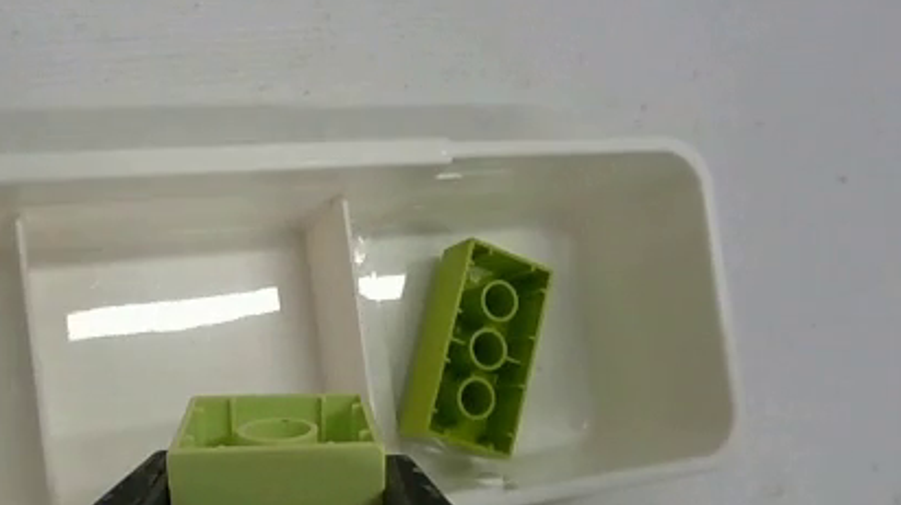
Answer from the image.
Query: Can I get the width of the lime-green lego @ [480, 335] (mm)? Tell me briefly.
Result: About 36 mm.
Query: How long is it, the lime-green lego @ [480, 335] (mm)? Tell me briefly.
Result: About 64 mm, I think.
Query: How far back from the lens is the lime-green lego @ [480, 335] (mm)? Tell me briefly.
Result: 271 mm or so.
